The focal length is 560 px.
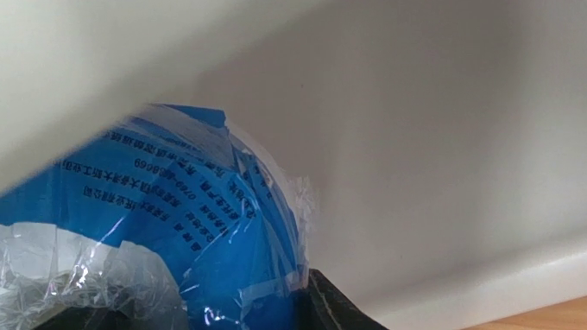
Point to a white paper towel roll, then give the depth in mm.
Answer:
[210,223], 110 mm

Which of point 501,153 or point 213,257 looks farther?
point 501,153

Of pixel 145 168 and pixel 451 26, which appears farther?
pixel 451 26

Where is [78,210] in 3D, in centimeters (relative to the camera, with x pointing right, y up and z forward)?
(-4.4, -0.9, 10.8)

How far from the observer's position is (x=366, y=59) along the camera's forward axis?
255mm

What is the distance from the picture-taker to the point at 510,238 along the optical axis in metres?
0.205

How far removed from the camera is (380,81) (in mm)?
249

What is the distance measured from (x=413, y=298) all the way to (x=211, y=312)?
12.1cm

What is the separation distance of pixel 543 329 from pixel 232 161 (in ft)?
0.512

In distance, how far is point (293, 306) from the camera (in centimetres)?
11.7

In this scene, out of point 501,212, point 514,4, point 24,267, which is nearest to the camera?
point 24,267

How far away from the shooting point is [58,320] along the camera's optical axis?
98mm

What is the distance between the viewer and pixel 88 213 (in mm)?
108

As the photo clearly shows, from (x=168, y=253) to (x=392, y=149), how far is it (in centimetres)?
14.4

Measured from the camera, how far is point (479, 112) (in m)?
0.225

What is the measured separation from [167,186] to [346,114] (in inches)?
5.94

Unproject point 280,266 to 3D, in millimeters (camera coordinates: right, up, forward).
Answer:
(-3, -21, 115)

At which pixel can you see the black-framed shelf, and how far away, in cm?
(470,145), 22.3 cm

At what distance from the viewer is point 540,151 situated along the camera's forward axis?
0.211 meters
